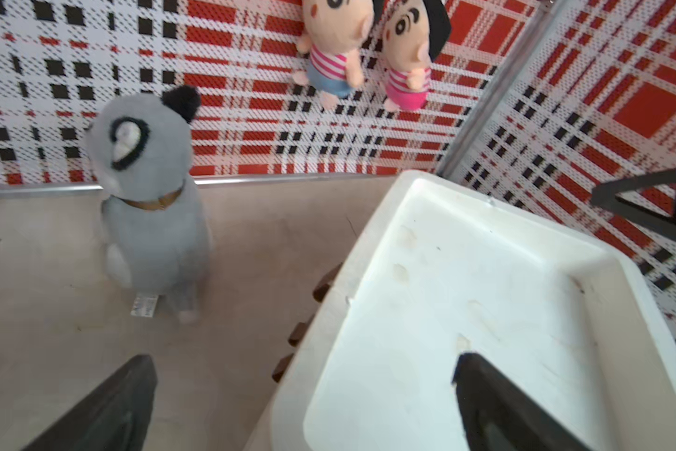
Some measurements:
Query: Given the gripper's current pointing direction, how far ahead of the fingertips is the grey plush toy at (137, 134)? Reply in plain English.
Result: The gripper's remaining advance to be level with the grey plush toy at (137, 134) is 22.8 cm.
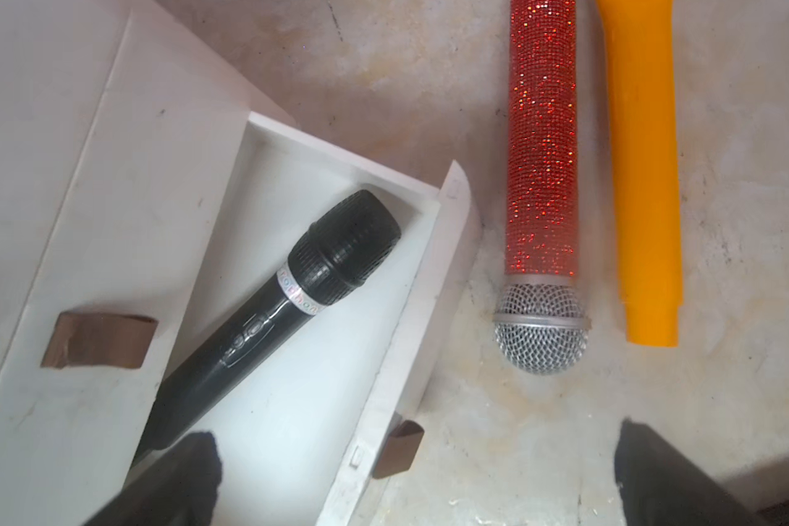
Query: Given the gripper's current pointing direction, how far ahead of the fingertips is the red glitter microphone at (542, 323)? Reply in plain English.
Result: The gripper's remaining advance to be level with the red glitter microphone at (542, 323) is 10.3 cm.
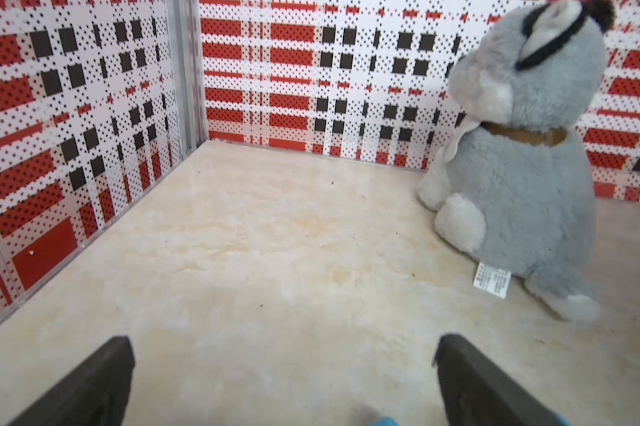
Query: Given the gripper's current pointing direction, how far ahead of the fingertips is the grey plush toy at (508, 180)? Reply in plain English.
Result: The gripper's remaining advance to be level with the grey plush toy at (508, 180) is 19.1 cm.
